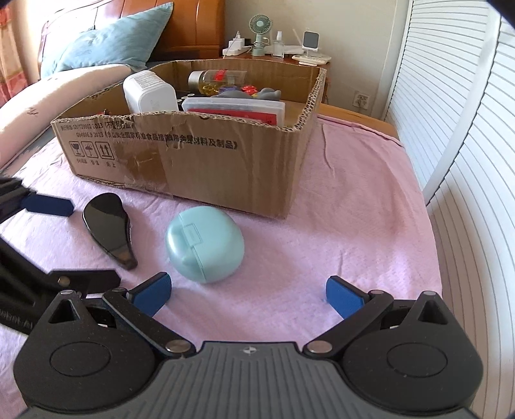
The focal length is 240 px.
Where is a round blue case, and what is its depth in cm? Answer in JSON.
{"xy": [204, 243], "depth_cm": 14.5}
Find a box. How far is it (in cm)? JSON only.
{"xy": [209, 151], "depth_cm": 14.7}
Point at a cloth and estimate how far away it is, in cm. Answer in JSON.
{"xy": [354, 225], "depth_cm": 18.4}
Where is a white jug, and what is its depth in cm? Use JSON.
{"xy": [149, 93], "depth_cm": 19.1}
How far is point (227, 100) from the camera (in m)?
0.176
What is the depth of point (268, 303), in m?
0.142
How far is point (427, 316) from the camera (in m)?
0.069
